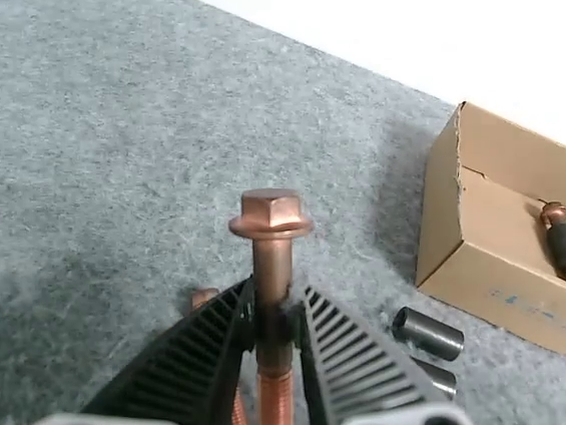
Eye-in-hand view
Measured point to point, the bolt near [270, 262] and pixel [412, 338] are 0.150 meters apart.
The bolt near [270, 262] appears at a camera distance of 0.117 meters.
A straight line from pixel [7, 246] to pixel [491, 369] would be 0.259 meters long.
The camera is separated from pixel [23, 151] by 0.254 meters.
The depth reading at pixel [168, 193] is 0.265 meters.
